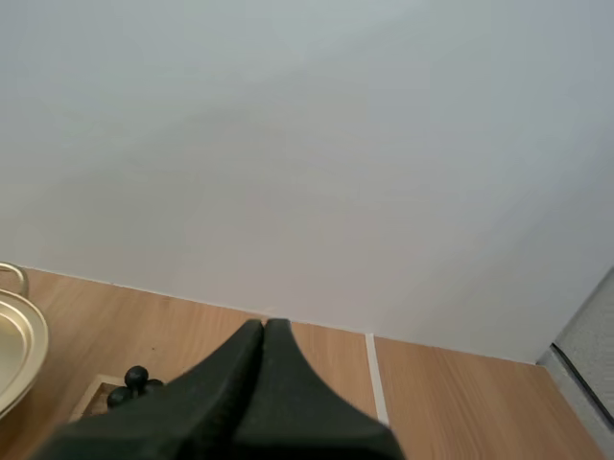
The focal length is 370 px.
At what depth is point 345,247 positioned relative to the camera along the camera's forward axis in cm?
44.7

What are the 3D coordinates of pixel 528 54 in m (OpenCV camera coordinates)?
(0.200, -0.164, 0.336)

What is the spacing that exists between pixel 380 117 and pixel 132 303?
1.214ft

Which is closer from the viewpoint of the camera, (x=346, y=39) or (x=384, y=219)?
(x=346, y=39)

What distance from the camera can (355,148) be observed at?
38.4 centimetres

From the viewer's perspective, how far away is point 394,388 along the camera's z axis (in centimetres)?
44.5

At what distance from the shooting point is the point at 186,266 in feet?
1.534

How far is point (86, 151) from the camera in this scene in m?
0.394

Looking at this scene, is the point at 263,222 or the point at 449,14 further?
the point at 263,222

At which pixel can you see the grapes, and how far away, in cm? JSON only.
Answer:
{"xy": [135, 379], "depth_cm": 33.4}

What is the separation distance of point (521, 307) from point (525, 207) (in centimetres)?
15.1

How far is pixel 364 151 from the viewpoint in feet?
1.267

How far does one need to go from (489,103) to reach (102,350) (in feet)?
1.558

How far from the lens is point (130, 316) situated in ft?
1.463

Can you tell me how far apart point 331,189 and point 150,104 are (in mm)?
203

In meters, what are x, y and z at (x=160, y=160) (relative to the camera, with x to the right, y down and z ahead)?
(-0.159, -0.079, 0.396)

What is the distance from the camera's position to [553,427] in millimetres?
447

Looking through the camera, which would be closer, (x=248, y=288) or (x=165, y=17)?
(x=165, y=17)
